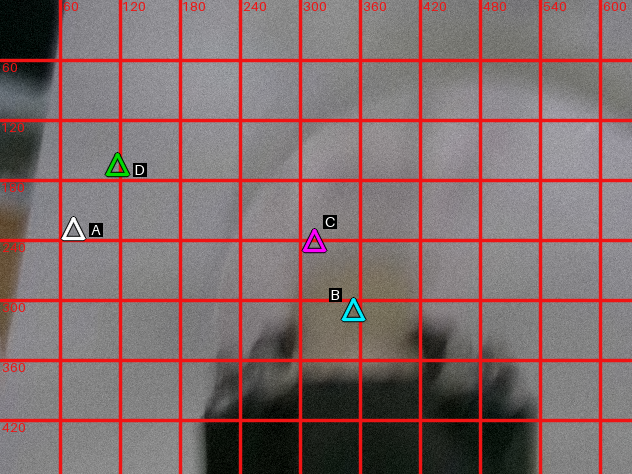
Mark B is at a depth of 23.5 cm.
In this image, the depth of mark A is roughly 28.5 cm.
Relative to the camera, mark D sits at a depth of 28.8 cm.
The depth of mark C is 26.5 cm.
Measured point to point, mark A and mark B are 18.9 cm apart.
